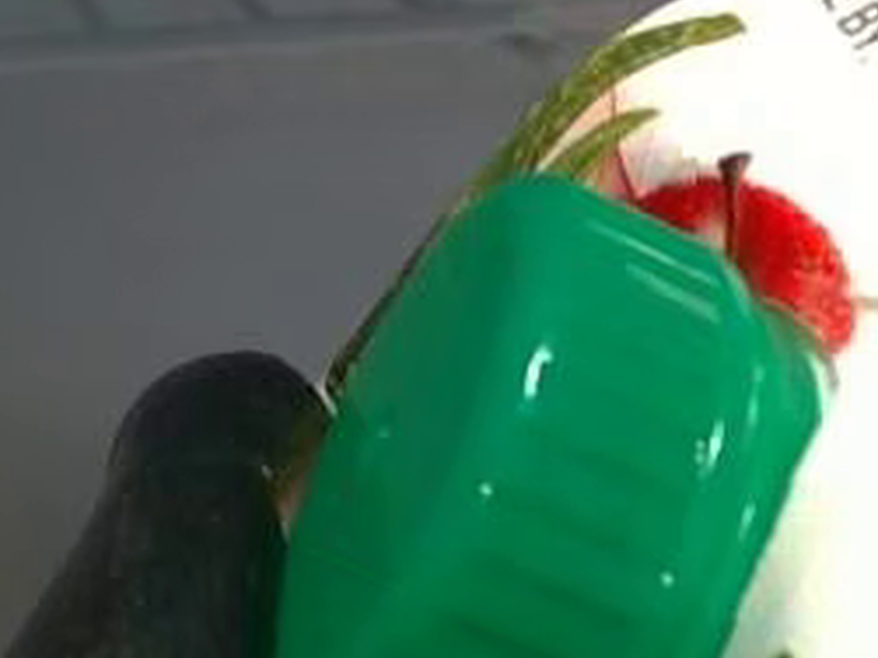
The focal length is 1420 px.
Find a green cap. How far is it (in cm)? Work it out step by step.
Position in the image: (575, 428)
Endpoints: (334, 434), (739, 600)
Size in pixels = √((739 − 334)² + (600 − 434)²) = 438 px
Real size ≈ 2.0 cm
Distance from the camera = focal length × real size / size in pixels = 1420 × 2.0 / 438 = 6.5 cm
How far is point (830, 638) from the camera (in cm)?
6.1
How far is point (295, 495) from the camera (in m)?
0.07
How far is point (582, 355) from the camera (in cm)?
6.2
